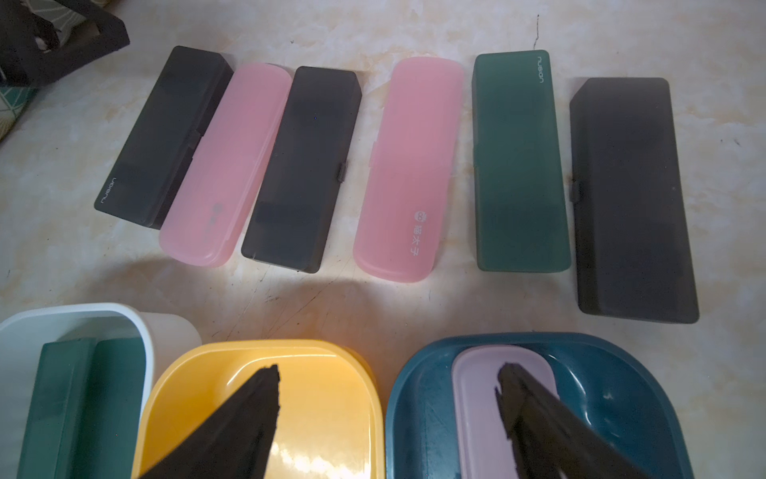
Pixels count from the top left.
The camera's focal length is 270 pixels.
Tell me the distance from the camera to the white tub at (82,309).
Answer:
approx. 210mm
What is the fingertip distance to the blue tub at (621,393)?
Answer:
approx. 182mm
How close are the fingertips to the yellow tub at (324,398), distance-wise?
Answer:
approx. 169mm
